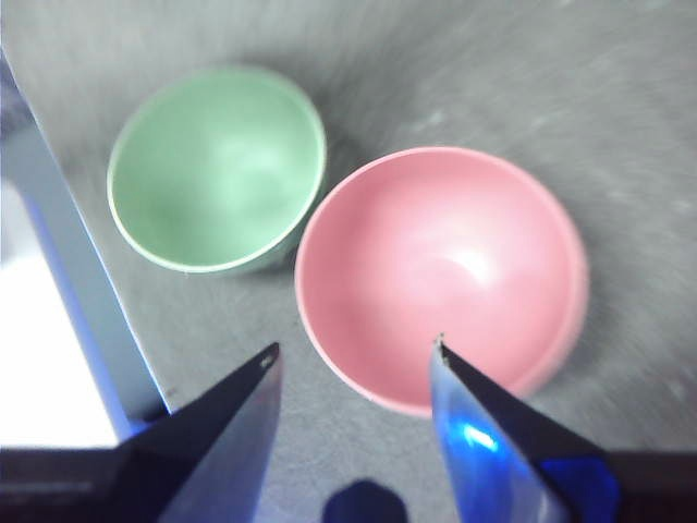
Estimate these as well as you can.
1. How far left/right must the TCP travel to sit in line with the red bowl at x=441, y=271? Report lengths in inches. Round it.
right: 2 inches
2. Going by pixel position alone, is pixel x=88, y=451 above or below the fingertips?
below
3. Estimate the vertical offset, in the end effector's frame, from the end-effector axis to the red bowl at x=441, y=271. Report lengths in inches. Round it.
down: 2 inches
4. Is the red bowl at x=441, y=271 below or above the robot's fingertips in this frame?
above
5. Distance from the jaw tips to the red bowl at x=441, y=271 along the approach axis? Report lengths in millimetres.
about 195 millimetres
